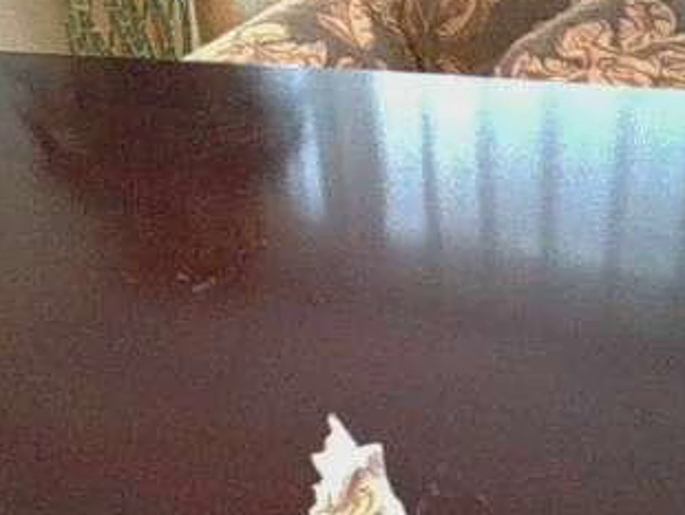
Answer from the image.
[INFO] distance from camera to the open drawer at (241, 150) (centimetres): Not in the image
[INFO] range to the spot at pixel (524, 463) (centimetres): 24.5
